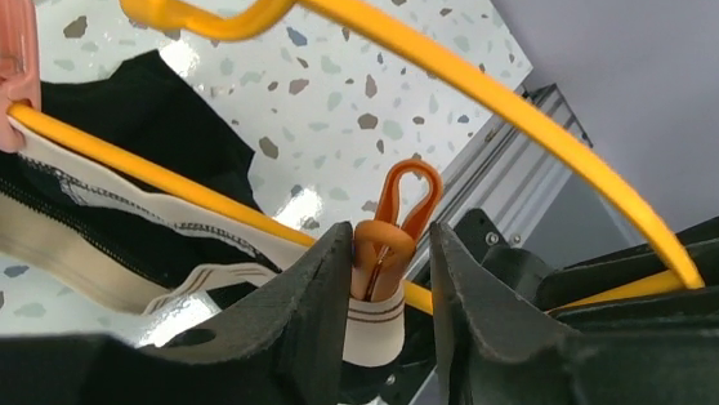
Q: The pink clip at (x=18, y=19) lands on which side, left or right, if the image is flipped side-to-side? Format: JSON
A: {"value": "right"}
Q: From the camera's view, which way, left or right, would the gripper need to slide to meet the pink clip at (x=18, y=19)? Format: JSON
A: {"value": "left"}
